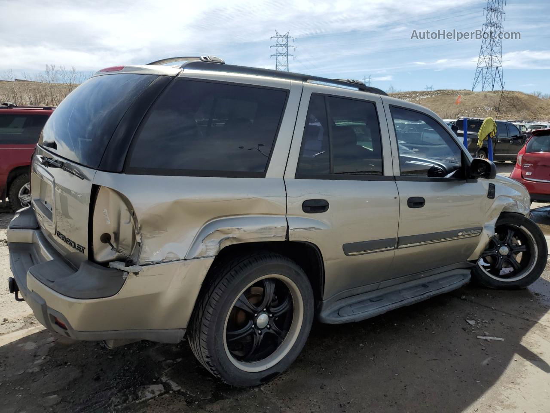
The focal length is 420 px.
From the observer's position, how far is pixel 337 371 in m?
2.89

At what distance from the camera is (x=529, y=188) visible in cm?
793

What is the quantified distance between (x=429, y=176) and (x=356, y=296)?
1.15 meters

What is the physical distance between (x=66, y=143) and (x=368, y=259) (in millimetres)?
2143

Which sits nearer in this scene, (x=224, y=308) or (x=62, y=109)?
(x=224, y=308)

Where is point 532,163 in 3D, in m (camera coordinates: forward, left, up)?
(8.05, -4.92, 0.82)

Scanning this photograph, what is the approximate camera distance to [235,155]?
7.95ft

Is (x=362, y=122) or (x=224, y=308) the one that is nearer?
(x=224, y=308)

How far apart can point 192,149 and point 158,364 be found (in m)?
1.52

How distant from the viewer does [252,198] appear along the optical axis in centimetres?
240

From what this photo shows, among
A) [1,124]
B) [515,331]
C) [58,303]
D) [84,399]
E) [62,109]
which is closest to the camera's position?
[58,303]

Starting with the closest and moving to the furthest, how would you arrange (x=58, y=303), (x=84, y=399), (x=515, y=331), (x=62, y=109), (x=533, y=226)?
1. (x=58, y=303)
2. (x=84, y=399)
3. (x=62, y=109)
4. (x=515, y=331)
5. (x=533, y=226)

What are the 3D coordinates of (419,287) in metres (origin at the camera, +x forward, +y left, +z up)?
(3.57, -1.22, -0.68)

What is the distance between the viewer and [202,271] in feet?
7.42

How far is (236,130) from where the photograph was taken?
247cm

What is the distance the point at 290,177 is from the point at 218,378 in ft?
4.20

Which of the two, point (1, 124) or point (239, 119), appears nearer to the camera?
point (239, 119)

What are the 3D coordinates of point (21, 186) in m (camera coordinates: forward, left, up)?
(7.05, 4.24, 0.33)

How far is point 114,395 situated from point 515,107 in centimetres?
8145

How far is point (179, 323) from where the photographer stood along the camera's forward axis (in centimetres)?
229

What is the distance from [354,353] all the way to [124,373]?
1.62 metres

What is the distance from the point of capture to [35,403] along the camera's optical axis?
7.83 ft

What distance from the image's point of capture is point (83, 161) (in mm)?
2244
